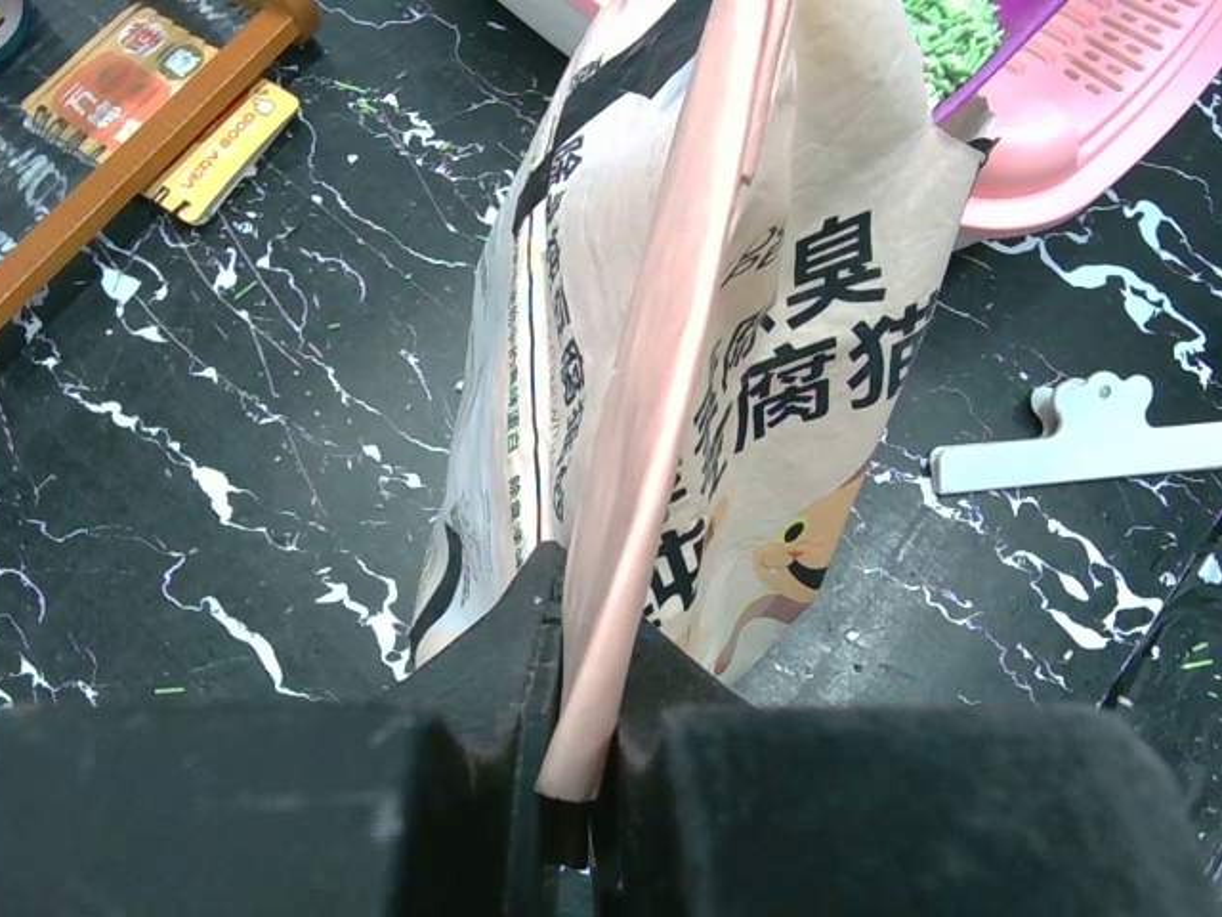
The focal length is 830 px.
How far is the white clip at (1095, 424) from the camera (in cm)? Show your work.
Actual size ≈ 4.5 cm
Endpoints: (1091, 376), (1100, 479)
Size in the image = √((1100 − 1091)² + (479 − 376)²) = 103 px
Distance = focal length × actual size ÷ size in the image = 830 × 4.5 ÷ 103 = 36.3 cm
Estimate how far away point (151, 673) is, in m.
0.334
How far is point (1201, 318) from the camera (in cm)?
38.6
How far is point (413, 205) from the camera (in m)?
0.389
